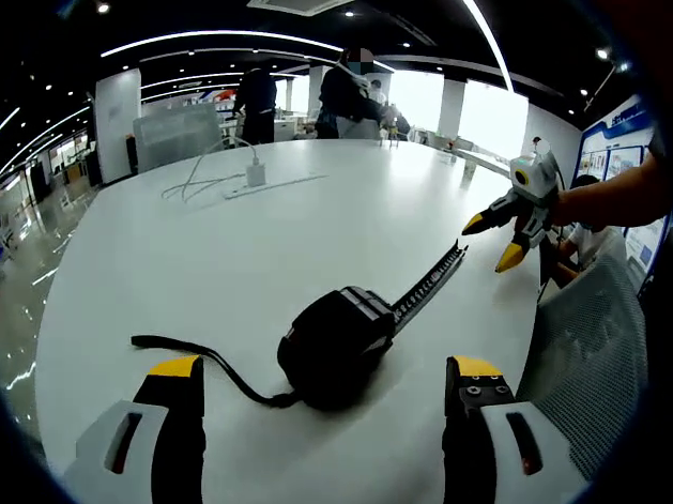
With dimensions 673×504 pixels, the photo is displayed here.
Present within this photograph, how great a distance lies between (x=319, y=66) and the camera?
180.29 inches

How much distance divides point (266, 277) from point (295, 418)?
6.75 inches

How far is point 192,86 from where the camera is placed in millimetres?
3711

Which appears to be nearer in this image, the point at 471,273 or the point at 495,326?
the point at 495,326

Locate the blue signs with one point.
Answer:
(627, 124)

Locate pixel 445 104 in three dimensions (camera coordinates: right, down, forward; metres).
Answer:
(2.736, -3.692, 4.263)

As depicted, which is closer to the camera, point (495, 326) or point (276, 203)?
point (495, 326)

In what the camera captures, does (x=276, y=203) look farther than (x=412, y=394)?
Yes

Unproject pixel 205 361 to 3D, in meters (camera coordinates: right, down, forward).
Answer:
(-0.120, 0.100, 0.165)

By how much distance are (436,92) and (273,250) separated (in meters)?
6.173

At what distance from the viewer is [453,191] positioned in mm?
686

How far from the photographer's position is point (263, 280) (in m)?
0.264

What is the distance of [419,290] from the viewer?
0.266m

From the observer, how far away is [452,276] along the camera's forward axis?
0.997 ft

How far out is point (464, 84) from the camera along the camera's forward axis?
3.654 m

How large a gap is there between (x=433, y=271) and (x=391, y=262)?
0.209 ft

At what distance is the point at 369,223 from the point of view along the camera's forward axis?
408mm

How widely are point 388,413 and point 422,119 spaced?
6.274 m
